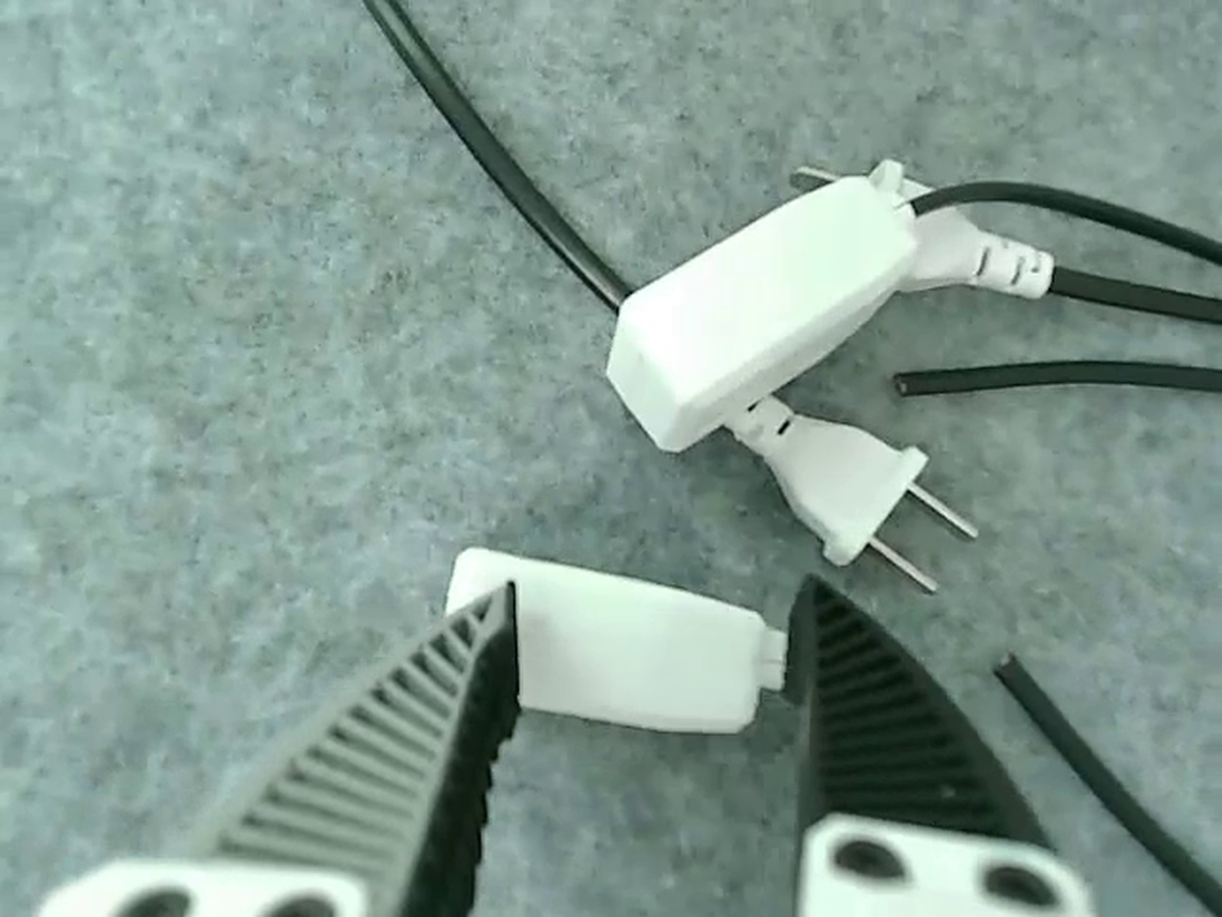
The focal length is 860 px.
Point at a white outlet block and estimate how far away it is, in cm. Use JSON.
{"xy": [621, 660], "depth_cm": 13.0}
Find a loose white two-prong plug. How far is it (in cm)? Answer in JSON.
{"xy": [850, 488], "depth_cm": 15.5}
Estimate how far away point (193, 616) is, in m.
0.149
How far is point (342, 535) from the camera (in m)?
0.154
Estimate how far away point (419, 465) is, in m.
0.158
